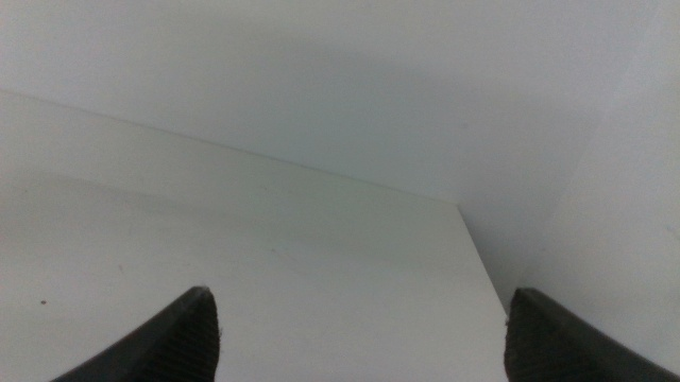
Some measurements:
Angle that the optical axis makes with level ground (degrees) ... 25
